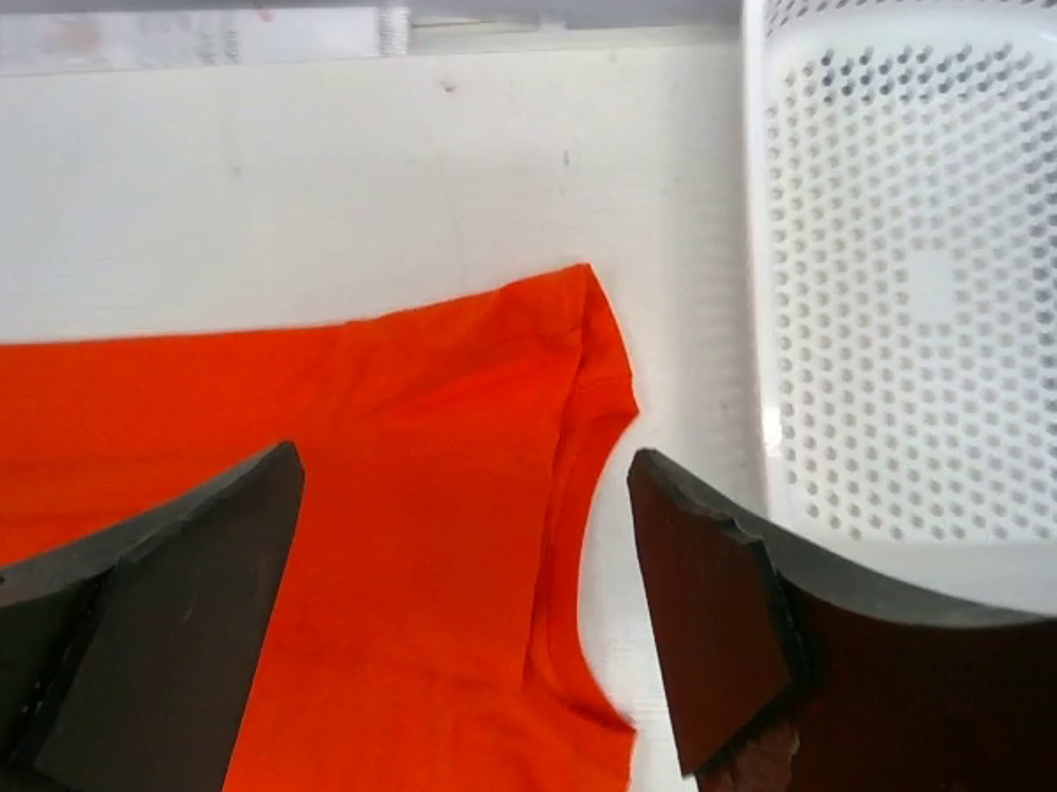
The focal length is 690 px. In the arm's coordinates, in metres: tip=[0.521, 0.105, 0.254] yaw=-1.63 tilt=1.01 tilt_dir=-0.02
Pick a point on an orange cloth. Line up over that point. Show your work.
Orange cloth: at (454, 427)
Spot straight below the gripper: (510, 469)
Error right in the picture ≈ -0.029 m
Error up in the picture ≈ 0.021 m
Picture right, in the arm's axes = (cos(yaw), sin(yaw)) = (cos(-1.63), sin(-1.63)) = (-0.059, -0.998)
Picture up, in the arm's axes = (-sin(yaw), cos(yaw)) = (0.998, -0.059)
Move = error right × picture right + error up × picture up = -0.029 × (-0.059, -0.998) + 0.021 × (0.998, -0.059) = (0.023, 0.028) m
Target = tip + move = (0.521, 0.105) + (0.023, 0.028) = (0.544, 0.133) m
Length of the move = √(0.023² + 0.028²) = 0.036 m
Lined up already (within 0.02 m)? 0.036 ≥ 0.02, so no
